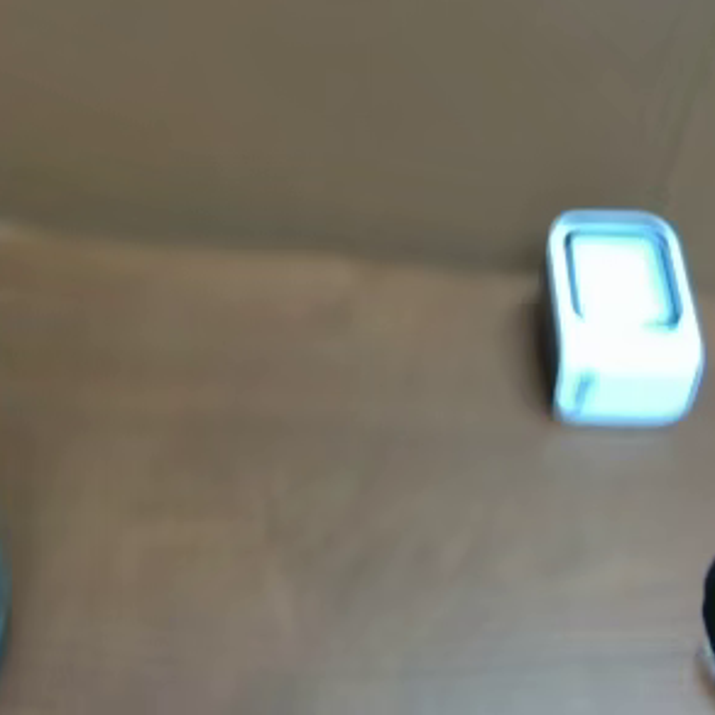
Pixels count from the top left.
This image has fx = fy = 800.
### Planning a pinch grasp: is the rounded white scanner narrower than the 0.054 m finger gap?
No

### What is the real-world size of the rounded white scanner at its longest in metres?
About 0.149 m

### What's the distance to the rounded white scanner from the camera position in metres?
About 0.540 m

